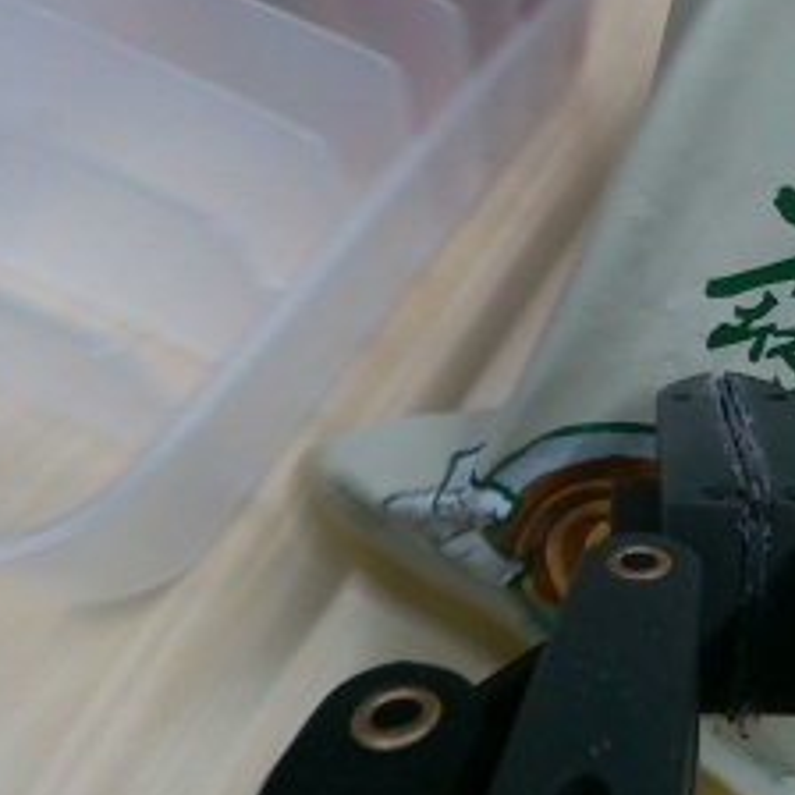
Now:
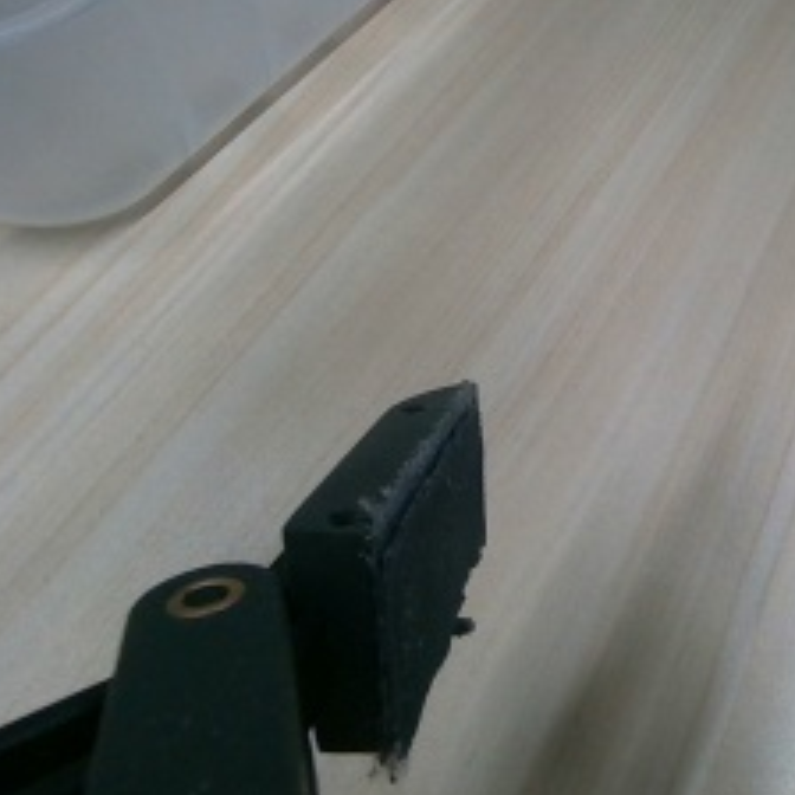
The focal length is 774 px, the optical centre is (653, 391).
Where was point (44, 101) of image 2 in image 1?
[117, 536]
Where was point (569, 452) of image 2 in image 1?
hidden
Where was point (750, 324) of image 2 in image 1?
hidden
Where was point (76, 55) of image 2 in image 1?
[145, 494]
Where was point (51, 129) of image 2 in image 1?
[123, 549]
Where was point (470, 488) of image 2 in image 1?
on the gripper
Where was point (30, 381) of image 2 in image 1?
[107, 761]
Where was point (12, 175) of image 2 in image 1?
[87, 582]
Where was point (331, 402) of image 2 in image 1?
hidden
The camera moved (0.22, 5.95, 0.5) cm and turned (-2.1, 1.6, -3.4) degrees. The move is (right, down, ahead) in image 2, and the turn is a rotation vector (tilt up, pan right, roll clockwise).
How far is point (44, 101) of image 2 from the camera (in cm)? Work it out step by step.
Same point in image 1: (117, 536)
Lens distortion: too large to triangulate
Depth by eye ≈ 12.0 cm
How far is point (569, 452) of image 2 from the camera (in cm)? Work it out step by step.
Same point in image 1: hidden, so can't triangulate
Depth by eye ≈ 15.2 cm
